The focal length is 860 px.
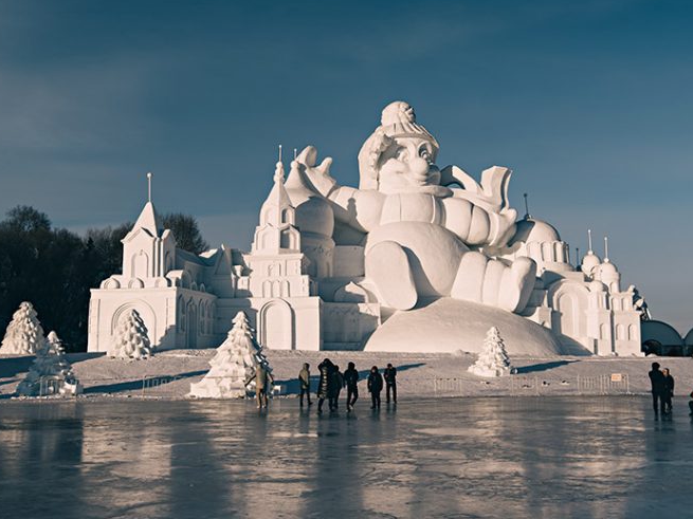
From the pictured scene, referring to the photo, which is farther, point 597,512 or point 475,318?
point 475,318

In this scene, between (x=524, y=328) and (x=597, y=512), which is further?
(x=524, y=328)

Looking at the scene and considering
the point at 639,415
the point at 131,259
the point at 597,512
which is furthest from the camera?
the point at 131,259

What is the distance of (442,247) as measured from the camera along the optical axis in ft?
173

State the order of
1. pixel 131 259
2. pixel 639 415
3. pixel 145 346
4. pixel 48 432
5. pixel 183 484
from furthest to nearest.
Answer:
pixel 131 259, pixel 145 346, pixel 639 415, pixel 48 432, pixel 183 484

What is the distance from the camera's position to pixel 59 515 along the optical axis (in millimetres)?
7456

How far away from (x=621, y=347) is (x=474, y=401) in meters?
33.6

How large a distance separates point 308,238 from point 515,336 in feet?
46.1

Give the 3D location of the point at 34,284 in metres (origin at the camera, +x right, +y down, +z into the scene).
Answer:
(-22.11, 1.80, 61.55)

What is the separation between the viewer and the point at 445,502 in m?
7.92

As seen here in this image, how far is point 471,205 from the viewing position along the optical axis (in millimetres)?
56909

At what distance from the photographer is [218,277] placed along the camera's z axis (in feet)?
164

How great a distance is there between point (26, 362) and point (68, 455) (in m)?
26.5

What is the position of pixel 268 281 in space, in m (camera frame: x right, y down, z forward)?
(-4.44, 1.26, 49.13)

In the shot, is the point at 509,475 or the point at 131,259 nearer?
the point at 509,475

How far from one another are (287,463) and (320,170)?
48.7 meters

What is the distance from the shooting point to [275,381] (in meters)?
33.0

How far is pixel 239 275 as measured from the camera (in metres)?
49.9

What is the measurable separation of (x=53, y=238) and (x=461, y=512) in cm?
6360

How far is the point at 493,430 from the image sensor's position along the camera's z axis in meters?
15.6

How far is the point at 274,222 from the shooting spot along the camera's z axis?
166 feet

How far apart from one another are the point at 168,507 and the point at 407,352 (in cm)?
3546

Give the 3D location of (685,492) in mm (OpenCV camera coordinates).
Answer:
(3385, 2327, 8612)
